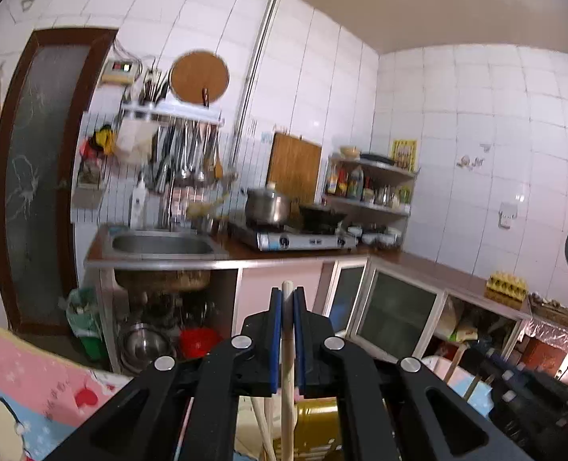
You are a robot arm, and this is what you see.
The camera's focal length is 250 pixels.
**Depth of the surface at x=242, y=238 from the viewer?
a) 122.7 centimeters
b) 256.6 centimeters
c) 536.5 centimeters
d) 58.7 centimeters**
a

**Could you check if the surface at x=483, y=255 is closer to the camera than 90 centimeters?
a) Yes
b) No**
b

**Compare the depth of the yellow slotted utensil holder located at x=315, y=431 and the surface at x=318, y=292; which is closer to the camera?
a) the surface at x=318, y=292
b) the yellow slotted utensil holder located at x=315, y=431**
b

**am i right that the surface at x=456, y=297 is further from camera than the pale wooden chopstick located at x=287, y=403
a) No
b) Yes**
b

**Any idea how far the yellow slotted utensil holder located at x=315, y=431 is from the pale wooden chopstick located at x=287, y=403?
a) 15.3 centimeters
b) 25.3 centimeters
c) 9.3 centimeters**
c

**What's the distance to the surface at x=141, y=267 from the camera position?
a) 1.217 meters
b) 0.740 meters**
b

